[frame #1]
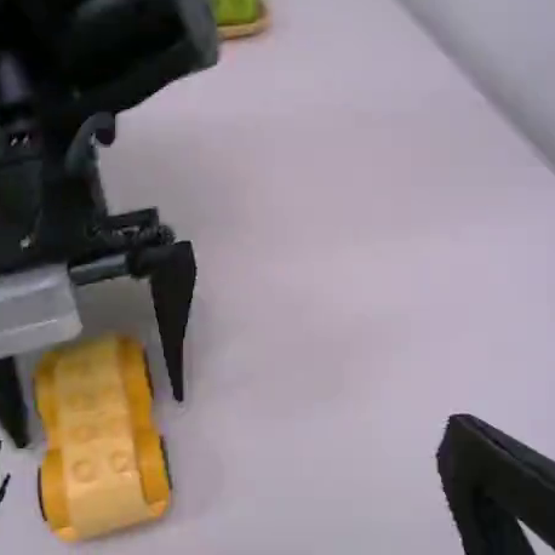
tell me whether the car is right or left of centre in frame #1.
left
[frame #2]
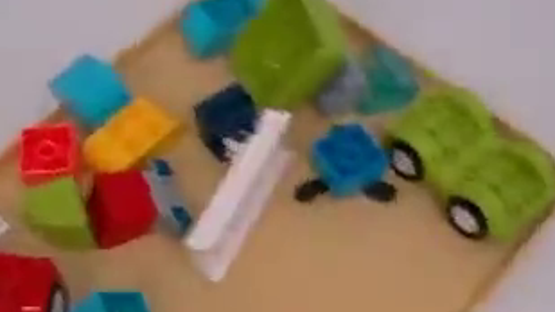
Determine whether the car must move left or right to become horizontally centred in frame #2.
left
